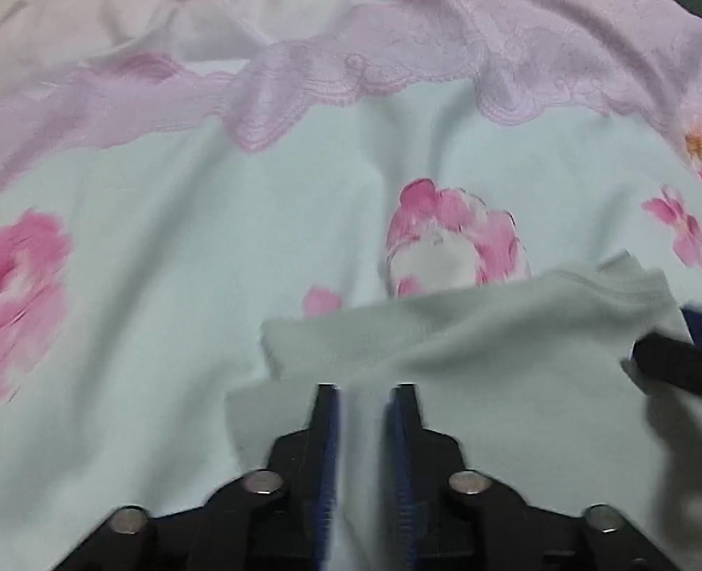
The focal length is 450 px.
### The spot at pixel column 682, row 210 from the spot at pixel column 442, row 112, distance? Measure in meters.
0.14

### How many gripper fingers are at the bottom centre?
There are two gripper fingers at the bottom centre.

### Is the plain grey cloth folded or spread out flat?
The plain grey cloth looks folded, with layered edges.

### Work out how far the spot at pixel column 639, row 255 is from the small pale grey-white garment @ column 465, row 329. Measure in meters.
0.11

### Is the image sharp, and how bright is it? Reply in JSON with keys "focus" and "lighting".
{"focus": "slightly soft", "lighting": "somewhat dim"}

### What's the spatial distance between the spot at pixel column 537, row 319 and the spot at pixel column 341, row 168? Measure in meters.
0.10

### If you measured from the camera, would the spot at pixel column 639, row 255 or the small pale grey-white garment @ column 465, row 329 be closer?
small pale grey-white garment @ column 465, row 329

